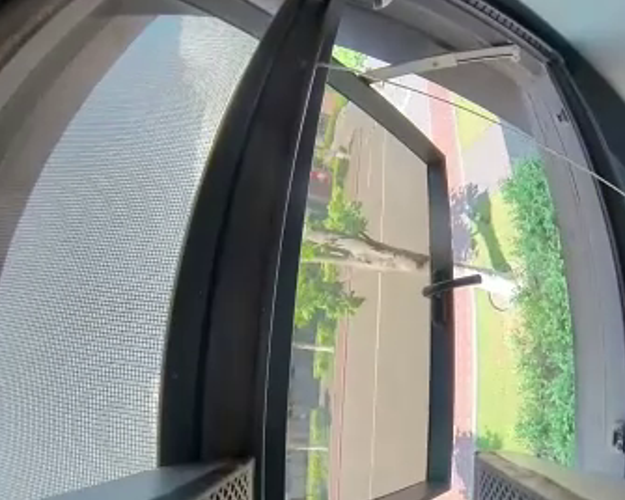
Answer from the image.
How far back from the lens is the surface at column 607, row 333?
[a] 8.3 inches
[b] 39.9 inches
[c] 18.2 inches

[a] 8.3 inches

The surface at column 584, row 269 from the surface at column 435, row 420, distance?
[a] 14.6 inches
[b] 94.3 inches
[c] 50.6 inches
[d] 27.2 inches

[a] 14.6 inches

What distance is the surface at column 532, row 79 from the camera at?
[a] 17.8 inches
[b] 11.2 inches

[a] 17.8 inches

Can you estimate how far the surface at column 532, row 79 is from the surface at column 575, row 213?
[a] 1.9 inches
[b] 13.5 inches
[c] 7.0 inches
[d] 3.6 inches

[b] 13.5 inches

What's the range from the camera to the surface at column 573, row 97?
[a] 13.0 inches
[b] 25.4 inches
[c] 6.6 inches
[d] 3.4 inches

[a] 13.0 inches

What's the z-distance of the surface at column 575, row 213 from the camera?
[a] 38.7 inches
[b] 69.5 inches
[c] 21.6 inches
[d] 12.0 inches

[d] 12.0 inches

How far is the surface at column 566, row 112 from me, looking through this camera?
[a] 28.6 inches
[b] 13.3 inches

[b] 13.3 inches

